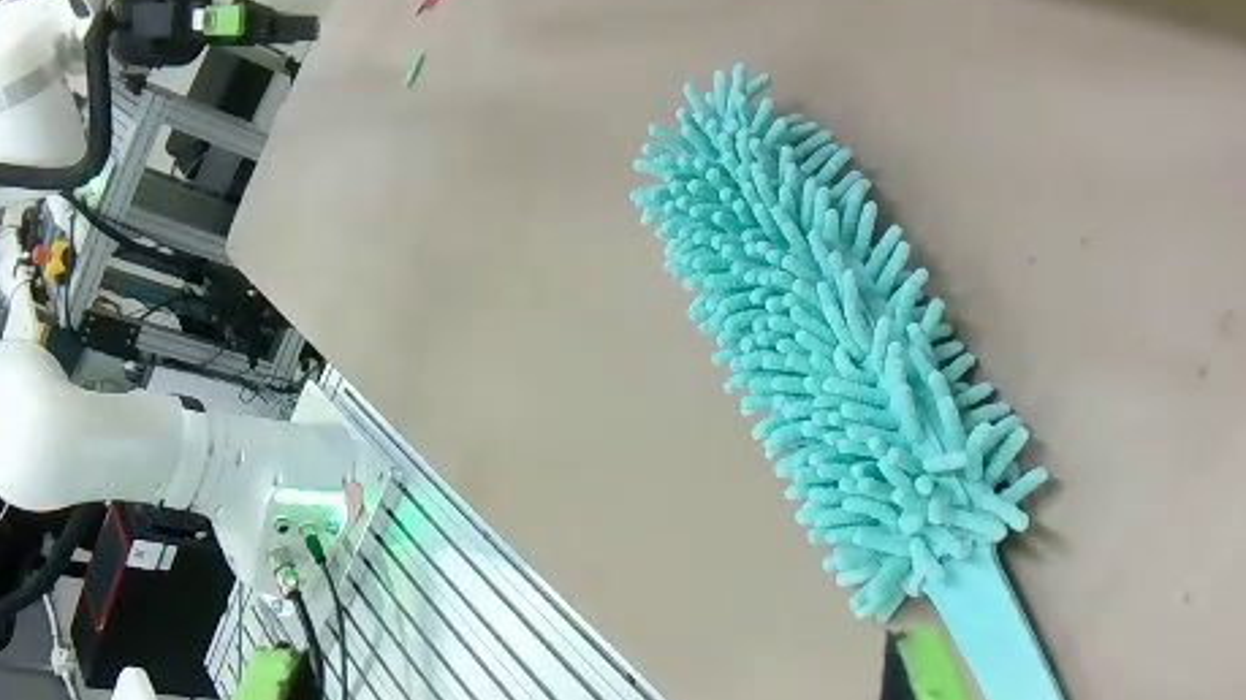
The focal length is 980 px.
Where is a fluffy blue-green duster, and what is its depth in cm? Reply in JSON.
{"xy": [894, 449], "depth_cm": 39.8}
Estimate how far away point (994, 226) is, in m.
0.415
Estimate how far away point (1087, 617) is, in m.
0.348
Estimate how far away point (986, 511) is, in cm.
37.5
